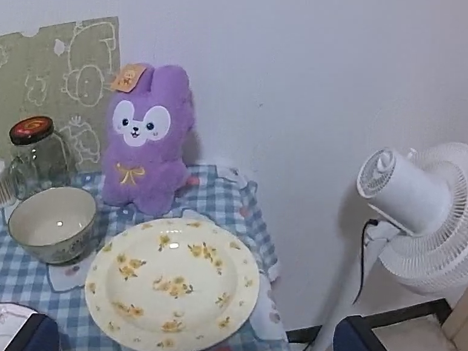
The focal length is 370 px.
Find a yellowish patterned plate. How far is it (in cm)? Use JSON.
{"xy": [175, 284], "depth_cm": 46.2}
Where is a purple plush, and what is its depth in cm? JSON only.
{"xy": [149, 119], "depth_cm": 51.6}
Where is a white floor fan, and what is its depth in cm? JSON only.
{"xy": [441, 199], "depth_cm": 53.3}
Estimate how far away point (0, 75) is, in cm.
52.1
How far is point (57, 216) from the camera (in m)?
0.517
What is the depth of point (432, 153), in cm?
60.6
